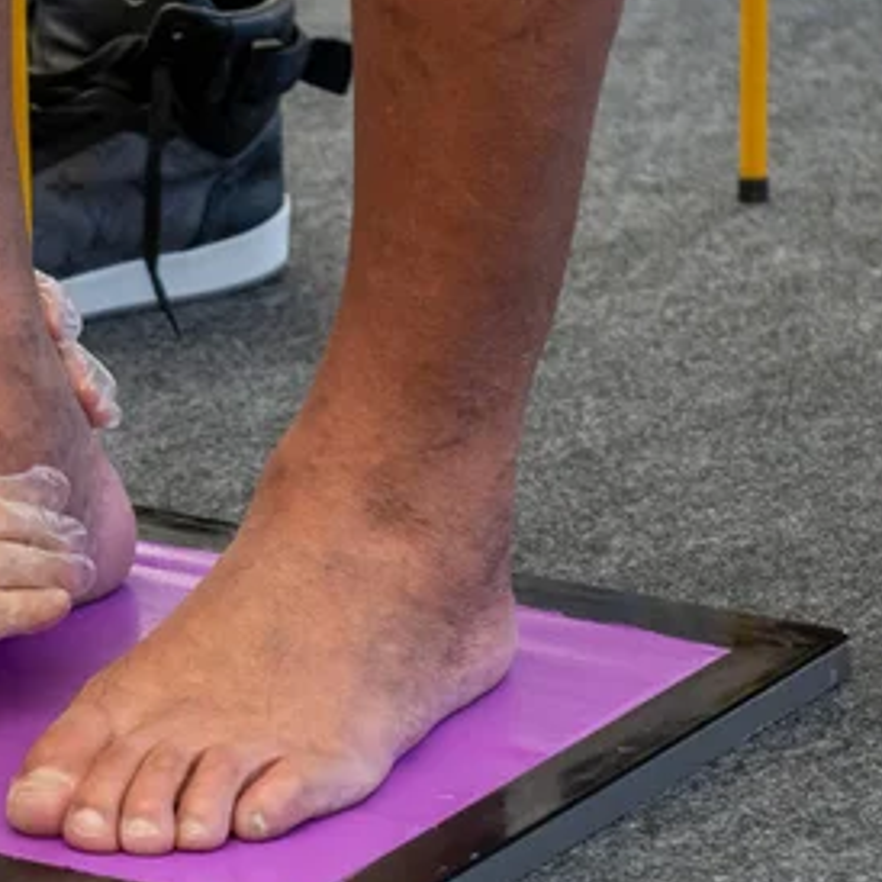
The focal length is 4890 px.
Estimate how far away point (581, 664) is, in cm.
198.3
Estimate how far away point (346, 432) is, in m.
1.940
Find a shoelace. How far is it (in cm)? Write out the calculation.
Location: (156, 185)
Edge pixels: (159, 59), (172, 333)
Size in the image = sqrt((172 - 159)^2 + (333 - 59)^2) = 274 px
Actual size: about 14.4 cm
Distance = focal length * actual size / size in the image = 4890 * 14.4 / 274 = 257.0 cm
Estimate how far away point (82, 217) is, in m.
2.562
